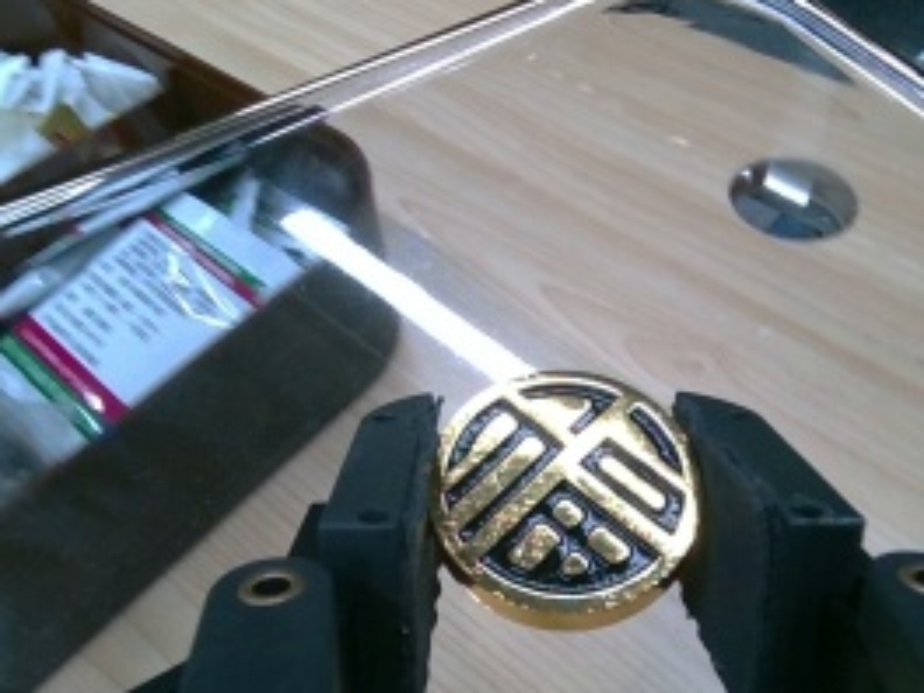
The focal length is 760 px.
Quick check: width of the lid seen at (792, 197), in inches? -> 2.0
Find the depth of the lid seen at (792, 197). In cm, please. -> 30.6
